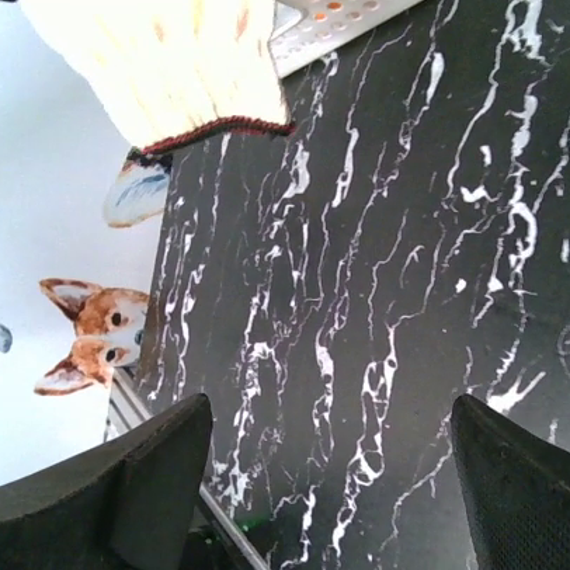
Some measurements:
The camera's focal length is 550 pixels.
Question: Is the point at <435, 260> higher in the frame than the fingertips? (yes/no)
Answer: yes

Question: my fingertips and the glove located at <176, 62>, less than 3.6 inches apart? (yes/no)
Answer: no

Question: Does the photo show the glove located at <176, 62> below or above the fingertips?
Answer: above

